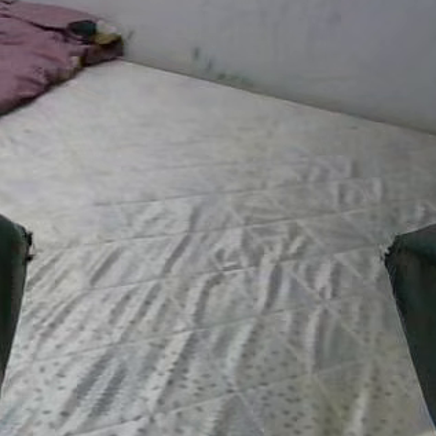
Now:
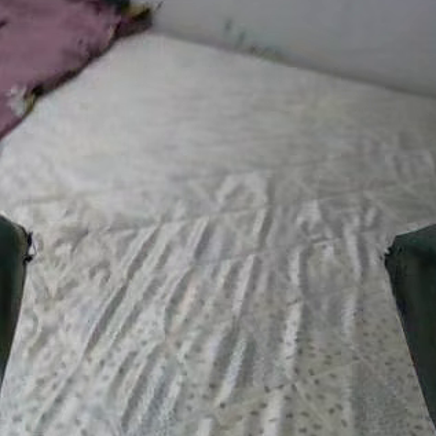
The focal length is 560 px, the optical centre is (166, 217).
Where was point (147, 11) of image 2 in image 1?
[118, 40]
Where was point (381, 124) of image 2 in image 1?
[336, 152]
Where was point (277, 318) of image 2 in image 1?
[161, 346]
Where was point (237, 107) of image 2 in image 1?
[187, 134]
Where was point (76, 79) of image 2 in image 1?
[30, 104]
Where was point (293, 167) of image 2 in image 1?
[227, 193]
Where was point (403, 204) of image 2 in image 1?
[336, 233]
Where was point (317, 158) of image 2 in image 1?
[255, 185]
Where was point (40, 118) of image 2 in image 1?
out of view
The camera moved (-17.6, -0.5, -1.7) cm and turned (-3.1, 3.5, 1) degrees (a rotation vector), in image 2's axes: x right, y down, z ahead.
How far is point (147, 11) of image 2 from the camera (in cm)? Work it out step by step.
In image 1: (118, 40)
Lens distortion: small
Without the rotation = (118, 40) rotated by (3.1, -3.5, -1) degrees = (79, 6)
Shift in x = 79 − 147 = -68 px
Pixels from centre = 79 − 166 = -87 px
Depth = (focal length × move right − pixels from centre × move ahead) ÷ shift = (560 × (-17.6) − (-87) × (-1.7)) ÷ (-68) = (-9856 − 147.9) ÷ (-68) = -10003.9 ÷ (-68) = 147.1 cm
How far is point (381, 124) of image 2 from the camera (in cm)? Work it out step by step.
In image 1: (336, 152)
Lens distortion: small
Without the rotation = (336, 152) rotated by (3.1, -3.5, -1) degrees = (299, 120)
Shift in x = 299 − 381 = -82 px
Pixels from centre = 299 − 166 = 133 px
Depth = (focal length × move right − pixels from centre × move ahead) ÷ shift = (560 × (-17.6) − 133 × (-1.7)) ÷ (-82) = (-9856 − (-226.1)) ÷ (-82) = -9629.9 ÷ (-82) = 117.4 cm
